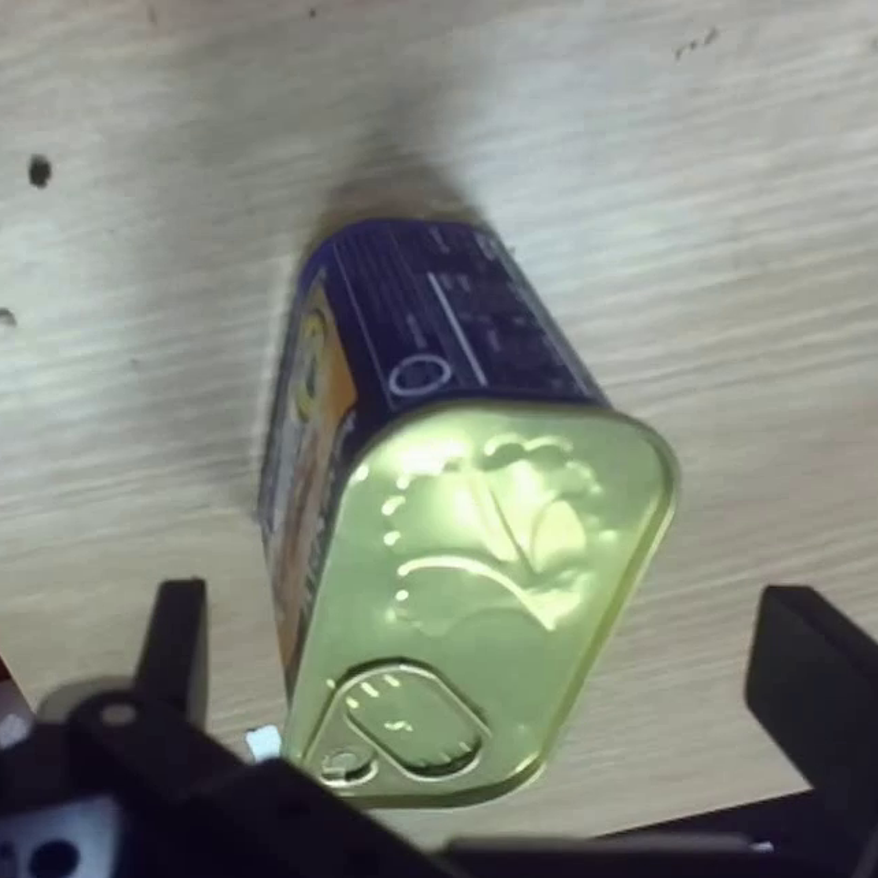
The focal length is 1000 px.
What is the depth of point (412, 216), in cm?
20.7
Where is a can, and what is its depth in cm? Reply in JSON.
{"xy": [490, 547], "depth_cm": 16.1}
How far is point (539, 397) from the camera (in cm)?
15.0
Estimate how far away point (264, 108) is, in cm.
19.0
